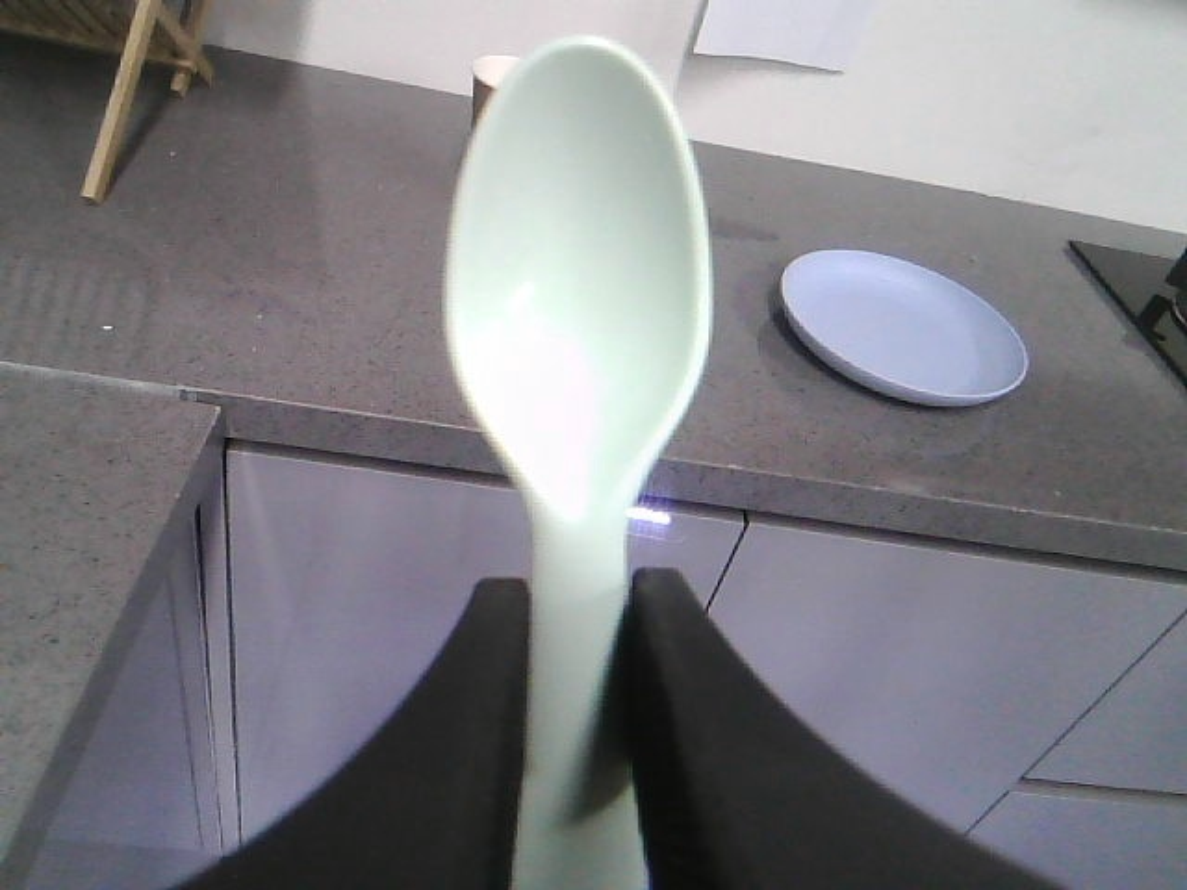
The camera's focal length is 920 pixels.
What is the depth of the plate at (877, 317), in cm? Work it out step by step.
Physical span ≈ 22.1 cm
Endpoints: (784, 271), (1015, 386)
Apparent span = √((1015 - 784)² + (386 - 271)²) = 258 px
Depth = focal length × physical span / apparent span = 920 × 22.1 / 258 = 78.8 cm
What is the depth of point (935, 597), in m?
0.771
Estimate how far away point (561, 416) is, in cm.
12.9
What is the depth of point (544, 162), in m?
0.139
